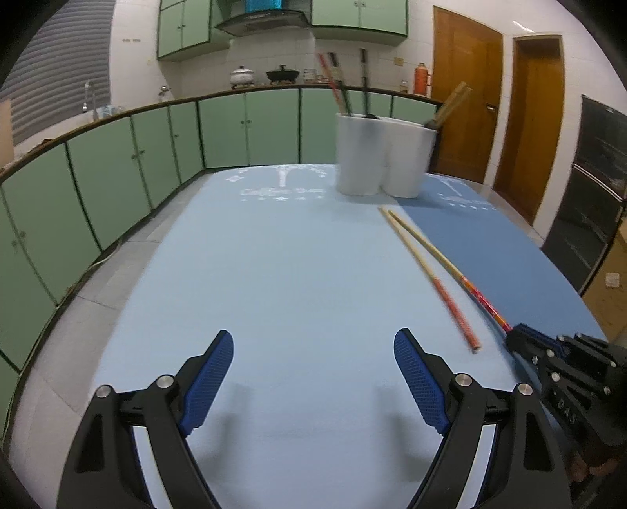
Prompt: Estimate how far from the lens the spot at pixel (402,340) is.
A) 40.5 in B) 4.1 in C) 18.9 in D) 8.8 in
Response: B)

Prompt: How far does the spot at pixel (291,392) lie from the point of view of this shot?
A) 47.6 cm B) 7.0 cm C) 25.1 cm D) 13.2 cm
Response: D)

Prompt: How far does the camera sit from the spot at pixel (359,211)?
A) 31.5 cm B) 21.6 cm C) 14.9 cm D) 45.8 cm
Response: A)

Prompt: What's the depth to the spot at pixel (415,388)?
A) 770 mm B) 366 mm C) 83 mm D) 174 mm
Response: C)

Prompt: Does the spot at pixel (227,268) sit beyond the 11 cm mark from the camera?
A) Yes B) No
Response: A)

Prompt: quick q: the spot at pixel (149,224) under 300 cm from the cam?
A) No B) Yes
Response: B)

